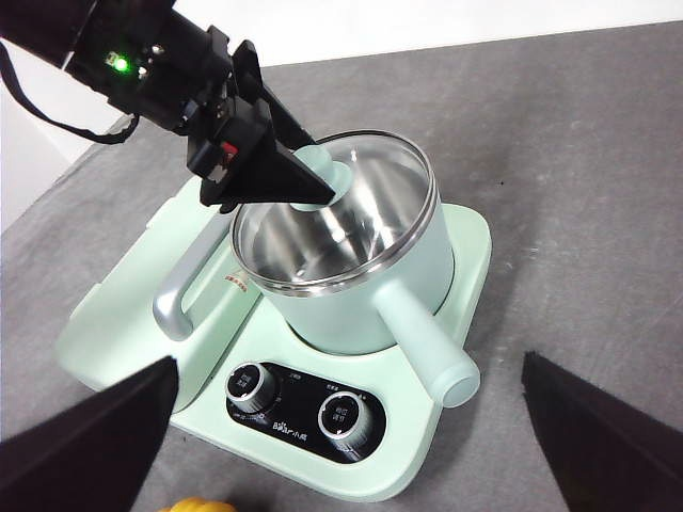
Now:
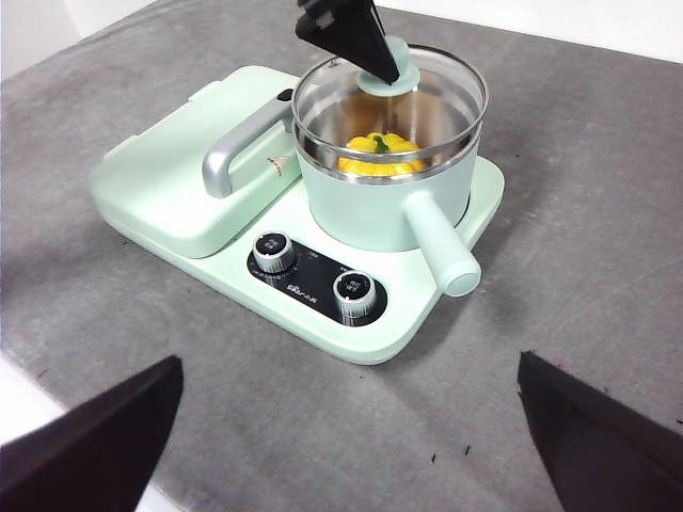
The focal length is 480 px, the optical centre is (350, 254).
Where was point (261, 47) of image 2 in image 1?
hidden
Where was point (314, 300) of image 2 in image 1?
[304, 436]
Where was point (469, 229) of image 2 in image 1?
[463, 294]
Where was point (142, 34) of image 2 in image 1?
[109, 159]
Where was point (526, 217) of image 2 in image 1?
[529, 254]
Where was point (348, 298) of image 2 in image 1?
[337, 432]
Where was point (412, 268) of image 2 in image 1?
[405, 368]
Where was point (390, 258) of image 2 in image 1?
[379, 360]
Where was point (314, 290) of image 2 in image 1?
[301, 425]
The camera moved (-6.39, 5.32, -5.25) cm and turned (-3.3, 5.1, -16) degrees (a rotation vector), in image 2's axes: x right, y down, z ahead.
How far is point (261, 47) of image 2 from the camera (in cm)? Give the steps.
Same point in image 1: hidden, so can't triangulate
Depth ≈ 80.1 cm
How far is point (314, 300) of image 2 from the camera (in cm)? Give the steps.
Same point in image 1: (304, 436)
Lens distortion: small
With the camera's turn undone = (304, 436) rotated by (3.3, -5.1, 16) degrees = (217, 383)
Disparity in x = 217 − 314 = -97 px
Pixels from centre = 217 − 350 = -133 px
Depth = (focal length × move right − pixels from centre × move ahead) / disparity = (480 × (-6.39) − (-133) × (-5.25)) / (-97) = (-3067.2 − 698.25) / (-97) = -3765.45 / (-97) = 38.8 cm
